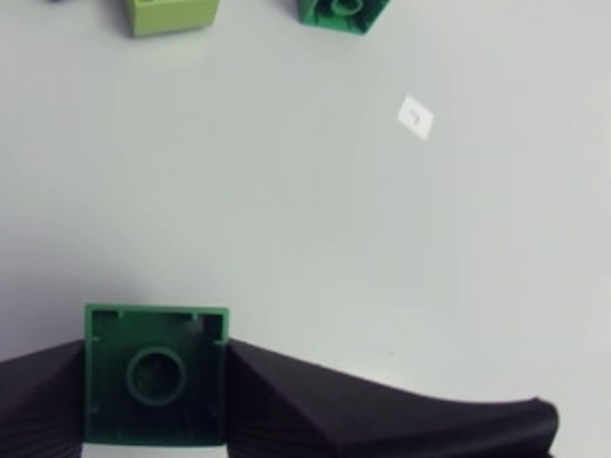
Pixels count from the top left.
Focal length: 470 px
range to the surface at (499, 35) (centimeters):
24.1
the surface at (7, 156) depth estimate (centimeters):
13.0
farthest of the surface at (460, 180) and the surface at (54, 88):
surface at (460, 180)
